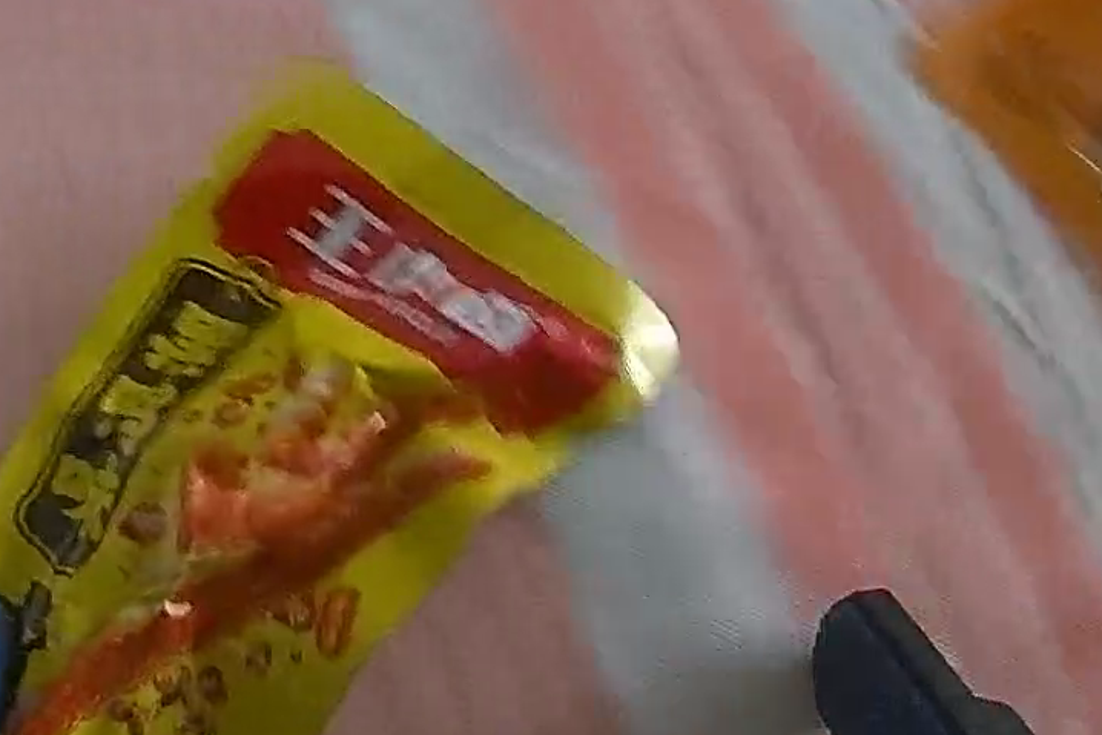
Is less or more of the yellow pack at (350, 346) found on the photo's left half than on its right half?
More
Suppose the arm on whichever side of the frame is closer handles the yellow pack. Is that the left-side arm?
Yes
